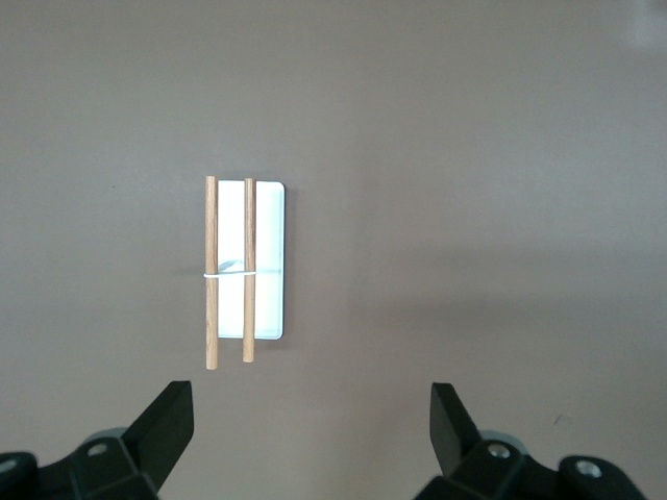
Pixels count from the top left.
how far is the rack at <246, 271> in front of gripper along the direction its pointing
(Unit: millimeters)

361

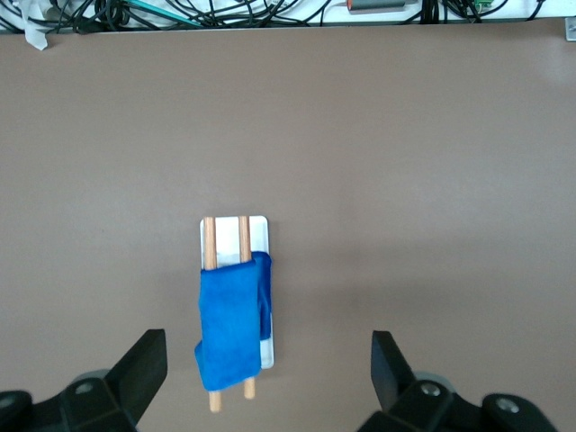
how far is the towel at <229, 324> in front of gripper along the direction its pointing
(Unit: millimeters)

261

